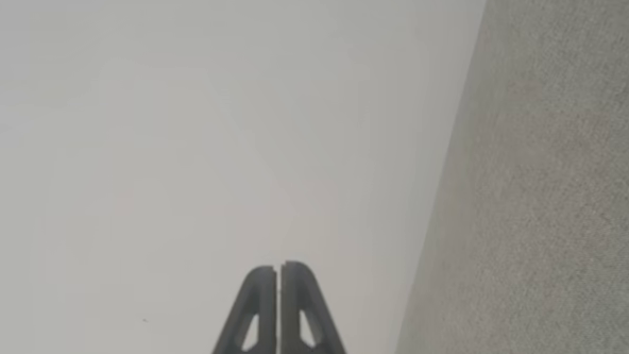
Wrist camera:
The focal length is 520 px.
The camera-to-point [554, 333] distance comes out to 265 mm.
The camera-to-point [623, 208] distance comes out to 219 mm.
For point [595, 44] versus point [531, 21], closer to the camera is point [595, 44].
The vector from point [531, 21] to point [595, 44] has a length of 70 mm.
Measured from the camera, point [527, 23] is 312 mm away.
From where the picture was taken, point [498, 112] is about 345 mm away.
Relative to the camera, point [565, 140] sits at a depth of 263 mm.
